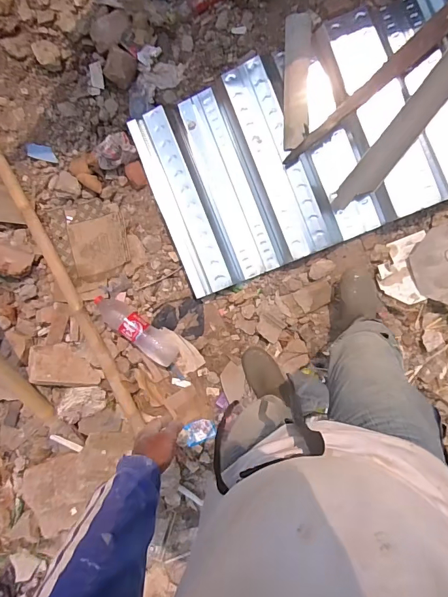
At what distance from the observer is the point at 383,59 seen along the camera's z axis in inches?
43.82

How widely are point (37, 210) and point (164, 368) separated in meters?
0.69

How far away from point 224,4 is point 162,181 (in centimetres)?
58.7

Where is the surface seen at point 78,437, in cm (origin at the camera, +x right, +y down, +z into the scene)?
(-51.1, 48.8, 138.5)

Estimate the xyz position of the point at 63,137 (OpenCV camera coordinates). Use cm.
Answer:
(-54.5, -54.8, 134.6)

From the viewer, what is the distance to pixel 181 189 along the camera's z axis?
1254mm

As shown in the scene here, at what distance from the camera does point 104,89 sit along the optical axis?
1324 mm

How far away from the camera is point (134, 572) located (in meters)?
0.39

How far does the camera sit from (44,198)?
53.19 inches

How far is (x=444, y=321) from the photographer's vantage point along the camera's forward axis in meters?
1.26

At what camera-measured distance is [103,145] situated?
1268 millimetres

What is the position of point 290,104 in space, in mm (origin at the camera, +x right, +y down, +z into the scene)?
(201, -583, 1188)

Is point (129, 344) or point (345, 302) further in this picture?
point (129, 344)

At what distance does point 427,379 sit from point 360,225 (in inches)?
20.90

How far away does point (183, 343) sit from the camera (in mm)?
1326

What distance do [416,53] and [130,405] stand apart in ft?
4.53

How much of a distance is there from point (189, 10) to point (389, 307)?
1.15 m

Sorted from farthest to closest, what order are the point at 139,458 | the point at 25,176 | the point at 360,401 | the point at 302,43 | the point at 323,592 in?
1. the point at 25,176
2. the point at 302,43
3. the point at 360,401
4. the point at 139,458
5. the point at 323,592

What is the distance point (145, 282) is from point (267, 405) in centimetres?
66.2

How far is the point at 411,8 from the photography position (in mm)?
1165

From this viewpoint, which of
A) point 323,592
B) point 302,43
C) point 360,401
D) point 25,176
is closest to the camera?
point 323,592

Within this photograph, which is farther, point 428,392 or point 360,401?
point 428,392
